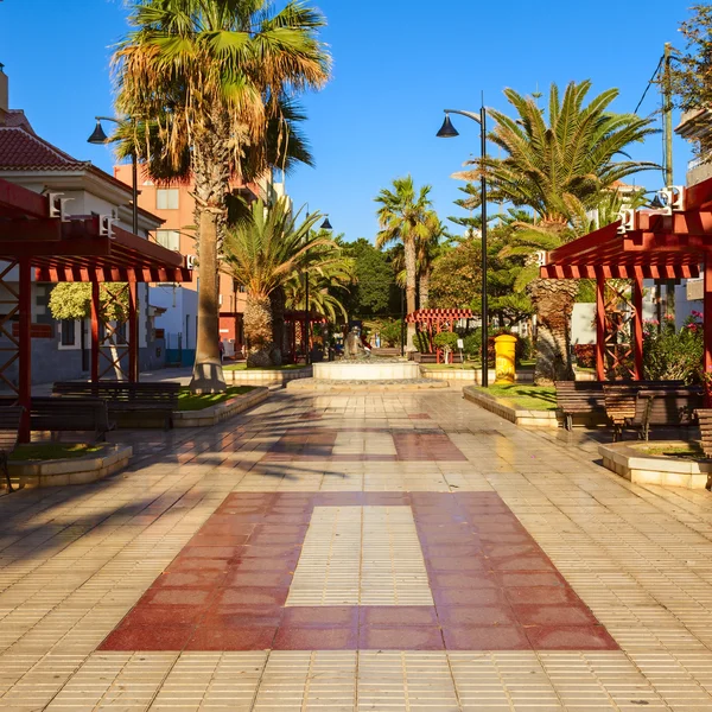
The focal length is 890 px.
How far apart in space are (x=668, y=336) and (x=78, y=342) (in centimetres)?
2369

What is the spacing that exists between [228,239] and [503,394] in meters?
15.7

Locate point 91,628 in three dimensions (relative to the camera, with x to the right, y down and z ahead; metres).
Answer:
(-1.55, 1.60, 5.21)

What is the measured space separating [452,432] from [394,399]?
894 centimetres

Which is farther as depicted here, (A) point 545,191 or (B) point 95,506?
(A) point 545,191

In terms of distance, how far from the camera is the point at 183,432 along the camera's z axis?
15781mm

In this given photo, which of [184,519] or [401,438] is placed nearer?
[184,519]

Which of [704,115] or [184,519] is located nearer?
[184,519]

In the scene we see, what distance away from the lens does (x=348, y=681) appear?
4379mm

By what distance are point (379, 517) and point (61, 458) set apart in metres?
4.30

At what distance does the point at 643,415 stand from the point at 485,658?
8.59 meters

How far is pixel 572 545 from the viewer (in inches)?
284

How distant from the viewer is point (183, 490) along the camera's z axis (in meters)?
9.77

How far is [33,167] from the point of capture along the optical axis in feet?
104

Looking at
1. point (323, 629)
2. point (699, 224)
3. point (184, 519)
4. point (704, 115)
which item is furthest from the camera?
point (704, 115)

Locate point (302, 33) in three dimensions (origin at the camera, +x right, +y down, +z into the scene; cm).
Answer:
(-127, -759, 2095)

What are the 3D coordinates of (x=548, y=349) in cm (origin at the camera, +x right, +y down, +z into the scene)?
(526, -18, 2427)

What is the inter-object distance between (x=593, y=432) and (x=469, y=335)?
116 feet

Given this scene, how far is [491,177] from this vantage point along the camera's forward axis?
24.9m

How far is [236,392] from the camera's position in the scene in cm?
2305

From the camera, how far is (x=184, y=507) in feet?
28.9

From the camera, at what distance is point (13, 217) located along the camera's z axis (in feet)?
36.4

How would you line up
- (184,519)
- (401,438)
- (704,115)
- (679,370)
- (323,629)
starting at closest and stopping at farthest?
(323,629) → (184,519) → (401,438) → (679,370) → (704,115)
